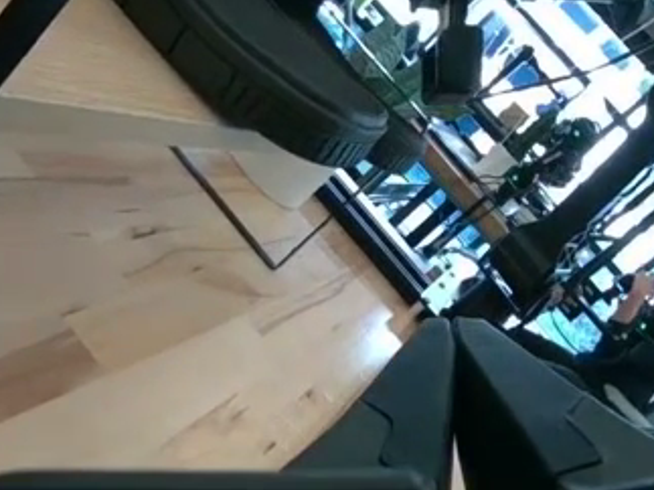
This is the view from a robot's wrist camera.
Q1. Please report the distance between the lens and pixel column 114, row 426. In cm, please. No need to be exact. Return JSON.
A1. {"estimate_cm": 32}

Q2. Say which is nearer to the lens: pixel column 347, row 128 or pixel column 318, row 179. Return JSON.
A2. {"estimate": "pixel column 347, row 128"}

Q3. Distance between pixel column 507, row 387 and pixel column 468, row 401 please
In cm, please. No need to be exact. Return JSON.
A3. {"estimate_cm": 1}

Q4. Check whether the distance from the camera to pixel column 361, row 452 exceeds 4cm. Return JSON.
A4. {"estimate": true}

